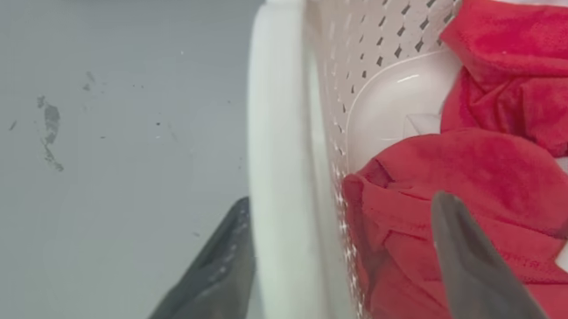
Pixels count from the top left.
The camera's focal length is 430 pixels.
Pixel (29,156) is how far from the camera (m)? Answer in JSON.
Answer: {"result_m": 0.280}
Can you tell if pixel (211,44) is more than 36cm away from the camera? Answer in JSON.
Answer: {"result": false}
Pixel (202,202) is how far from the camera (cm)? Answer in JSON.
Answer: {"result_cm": 26.0}
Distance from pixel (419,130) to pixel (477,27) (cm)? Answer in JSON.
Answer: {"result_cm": 6.1}
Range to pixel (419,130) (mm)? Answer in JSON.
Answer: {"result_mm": 230}
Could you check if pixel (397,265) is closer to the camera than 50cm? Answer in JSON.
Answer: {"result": true}
